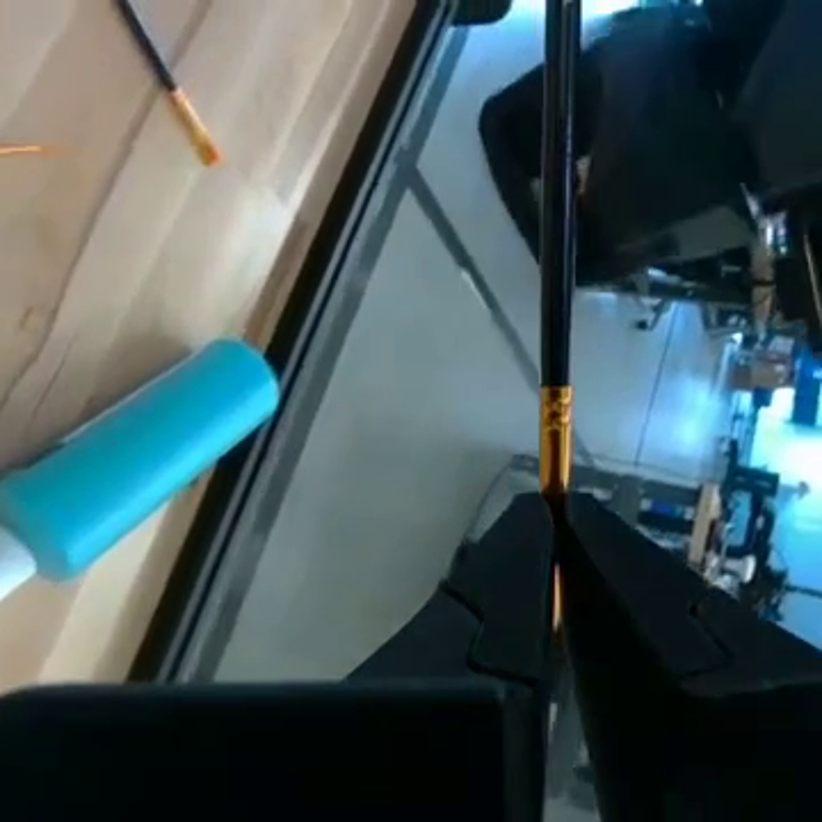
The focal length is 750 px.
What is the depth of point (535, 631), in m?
0.066
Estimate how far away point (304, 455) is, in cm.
185.2
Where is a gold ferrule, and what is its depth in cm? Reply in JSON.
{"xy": [555, 400], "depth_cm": 10.6}
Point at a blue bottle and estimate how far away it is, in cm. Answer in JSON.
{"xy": [69, 503], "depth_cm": 29.7}
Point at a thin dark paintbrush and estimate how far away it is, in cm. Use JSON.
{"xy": [199, 138], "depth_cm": 37.4}
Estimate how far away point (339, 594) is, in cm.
208.9
